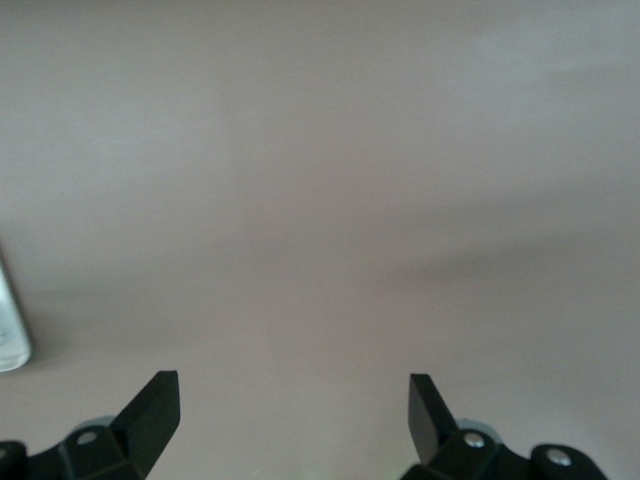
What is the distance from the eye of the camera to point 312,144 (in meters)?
0.539

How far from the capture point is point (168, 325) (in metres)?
0.594

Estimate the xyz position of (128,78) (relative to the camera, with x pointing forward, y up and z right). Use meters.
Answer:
(0.516, 0.214, -0.252)

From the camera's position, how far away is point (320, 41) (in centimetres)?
51.1

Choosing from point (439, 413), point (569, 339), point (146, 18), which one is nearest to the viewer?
point (439, 413)

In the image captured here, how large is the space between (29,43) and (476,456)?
2.153 ft

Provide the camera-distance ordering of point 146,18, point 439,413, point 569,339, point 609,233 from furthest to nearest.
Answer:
point 569,339
point 609,233
point 146,18
point 439,413

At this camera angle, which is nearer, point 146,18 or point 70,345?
point 146,18

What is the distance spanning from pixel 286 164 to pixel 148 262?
0.248 m

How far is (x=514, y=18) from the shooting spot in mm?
508

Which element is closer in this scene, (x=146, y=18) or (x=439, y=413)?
(x=439, y=413)

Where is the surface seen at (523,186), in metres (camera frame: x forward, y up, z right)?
(0.558, 0.077, 0.293)

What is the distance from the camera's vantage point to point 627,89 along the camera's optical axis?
530 mm

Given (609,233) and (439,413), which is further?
(609,233)

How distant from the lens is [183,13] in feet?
1.641

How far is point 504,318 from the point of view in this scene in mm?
603

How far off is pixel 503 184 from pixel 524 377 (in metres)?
0.319

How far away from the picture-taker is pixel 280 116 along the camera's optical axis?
530 mm

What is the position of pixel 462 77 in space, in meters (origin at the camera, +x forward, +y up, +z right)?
(0.523, 0.220, 0.192)

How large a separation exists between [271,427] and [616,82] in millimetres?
724

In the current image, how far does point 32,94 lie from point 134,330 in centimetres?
35.4

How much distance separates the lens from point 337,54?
1.687 ft

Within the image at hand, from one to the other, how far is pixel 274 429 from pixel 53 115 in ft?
1.865
